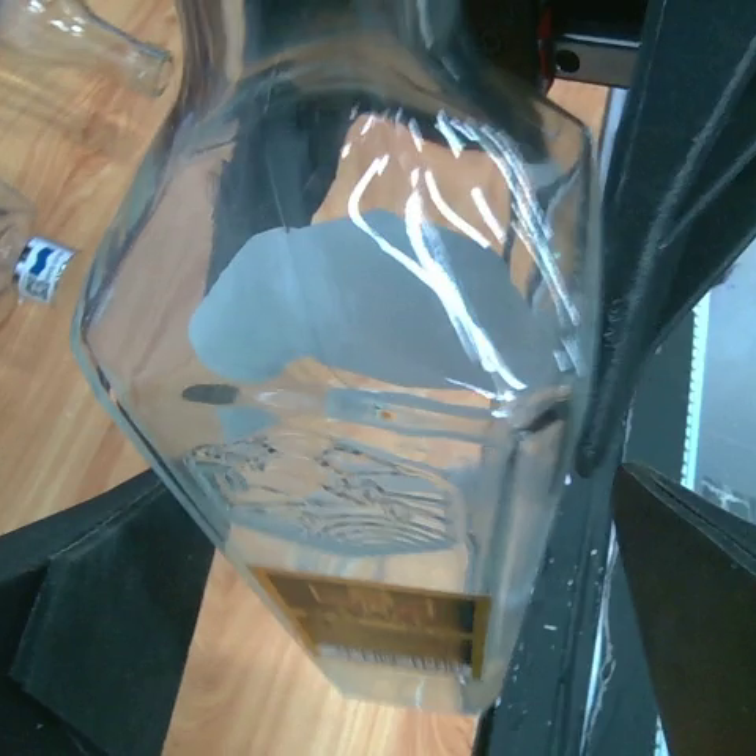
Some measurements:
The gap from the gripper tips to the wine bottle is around 0.08 m.
